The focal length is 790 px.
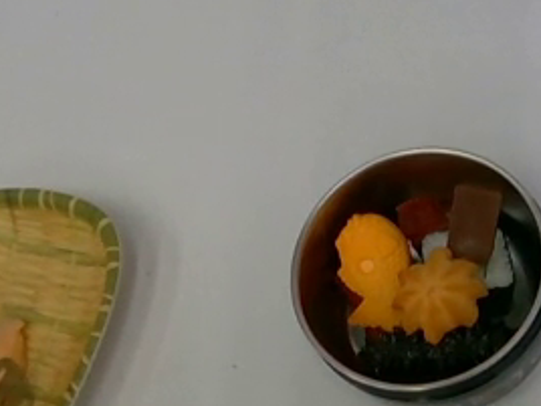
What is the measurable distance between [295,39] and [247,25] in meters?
0.041

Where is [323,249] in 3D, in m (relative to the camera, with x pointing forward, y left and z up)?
(0.394, -0.026, -0.024)

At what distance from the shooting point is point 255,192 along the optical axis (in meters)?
0.487

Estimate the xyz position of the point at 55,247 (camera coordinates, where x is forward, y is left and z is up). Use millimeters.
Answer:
(511, 140, -29)

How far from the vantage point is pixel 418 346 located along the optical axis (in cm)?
36.5

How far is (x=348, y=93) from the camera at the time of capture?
491 millimetres

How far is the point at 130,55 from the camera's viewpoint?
0.580 meters

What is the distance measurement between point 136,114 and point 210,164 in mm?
79

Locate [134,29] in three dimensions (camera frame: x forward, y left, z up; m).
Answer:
(0.589, 0.099, 0.124)

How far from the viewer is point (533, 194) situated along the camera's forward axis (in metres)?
0.419

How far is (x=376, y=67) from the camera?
49.1cm

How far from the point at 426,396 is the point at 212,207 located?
200 millimetres

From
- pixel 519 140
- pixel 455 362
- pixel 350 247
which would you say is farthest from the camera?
pixel 519 140

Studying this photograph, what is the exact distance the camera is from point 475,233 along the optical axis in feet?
1.194

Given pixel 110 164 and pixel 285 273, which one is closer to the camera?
pixel 285 273

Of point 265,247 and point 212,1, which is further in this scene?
point 212,1

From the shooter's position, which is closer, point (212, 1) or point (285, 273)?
point (285, 273)

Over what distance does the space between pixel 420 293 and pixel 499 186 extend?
6.1 centimetres

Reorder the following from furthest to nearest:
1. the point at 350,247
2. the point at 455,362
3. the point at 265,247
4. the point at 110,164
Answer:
the point at 110,164 > the point at 265,247 > the point at 350,247 > the point at 455,362

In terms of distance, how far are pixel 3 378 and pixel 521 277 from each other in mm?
308

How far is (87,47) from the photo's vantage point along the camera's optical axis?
601 mm

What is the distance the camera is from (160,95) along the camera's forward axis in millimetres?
552

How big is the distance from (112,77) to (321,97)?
16.7 centimetres
